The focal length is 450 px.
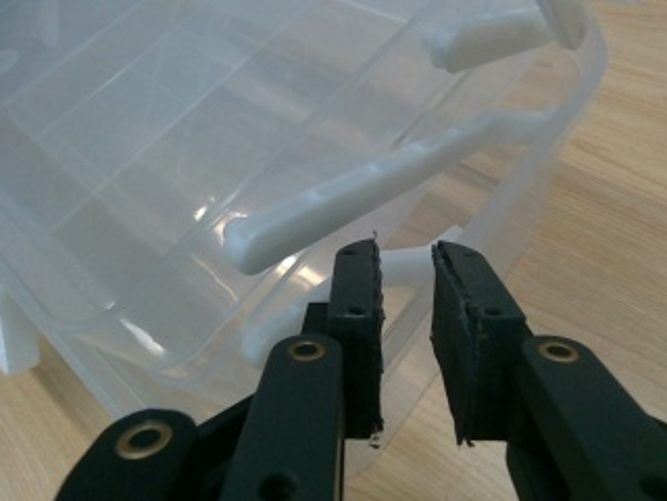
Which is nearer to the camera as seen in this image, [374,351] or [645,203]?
[374,351]

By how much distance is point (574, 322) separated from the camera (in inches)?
7.67

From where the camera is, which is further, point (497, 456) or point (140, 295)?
point (140, 295)

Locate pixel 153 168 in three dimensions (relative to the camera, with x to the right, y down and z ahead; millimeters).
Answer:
(-117, -54, 306)

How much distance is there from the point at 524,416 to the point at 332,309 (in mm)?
36

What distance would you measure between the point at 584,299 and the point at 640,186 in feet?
0.243

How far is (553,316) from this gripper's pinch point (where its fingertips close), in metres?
0.122

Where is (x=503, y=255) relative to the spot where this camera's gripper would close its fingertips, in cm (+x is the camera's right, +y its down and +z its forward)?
(6.2, -0.4, 9.5)

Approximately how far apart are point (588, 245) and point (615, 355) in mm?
55

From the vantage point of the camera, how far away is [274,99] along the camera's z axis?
0.313 m

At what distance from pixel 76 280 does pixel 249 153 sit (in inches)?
4.94

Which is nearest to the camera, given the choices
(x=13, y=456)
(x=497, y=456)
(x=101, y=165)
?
(x=497, y=456)

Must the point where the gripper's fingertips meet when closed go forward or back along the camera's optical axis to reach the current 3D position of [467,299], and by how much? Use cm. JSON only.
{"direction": "back", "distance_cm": 3.1}

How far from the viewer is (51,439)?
0.222m

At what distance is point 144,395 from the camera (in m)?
0.224

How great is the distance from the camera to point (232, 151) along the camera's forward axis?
0.978 ft

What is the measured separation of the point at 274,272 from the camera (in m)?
0.242

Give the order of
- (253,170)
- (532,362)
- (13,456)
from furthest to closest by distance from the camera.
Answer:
(253,170) → (13,456) → (532,362)

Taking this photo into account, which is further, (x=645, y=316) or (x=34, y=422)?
(x=34, y=422)

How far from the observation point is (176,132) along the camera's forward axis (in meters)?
0.318

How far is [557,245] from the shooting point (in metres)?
0.215

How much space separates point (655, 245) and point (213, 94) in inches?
11.41

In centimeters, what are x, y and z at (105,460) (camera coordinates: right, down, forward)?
(-2.6, 2.4, 5.5)

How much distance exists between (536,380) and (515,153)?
0.209 metres

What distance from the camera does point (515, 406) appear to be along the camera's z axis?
73 millimetres

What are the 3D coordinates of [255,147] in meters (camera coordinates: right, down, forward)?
(-0.049, -0.066, 0.295)

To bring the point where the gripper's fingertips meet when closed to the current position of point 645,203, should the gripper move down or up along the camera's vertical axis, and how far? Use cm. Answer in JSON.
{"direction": "up", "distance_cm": 3.0}
